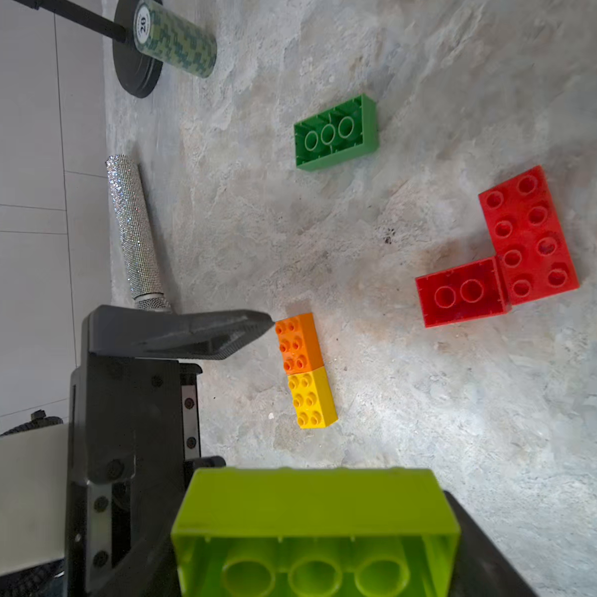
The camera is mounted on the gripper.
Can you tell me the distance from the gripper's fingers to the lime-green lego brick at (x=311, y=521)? 2.8 cm
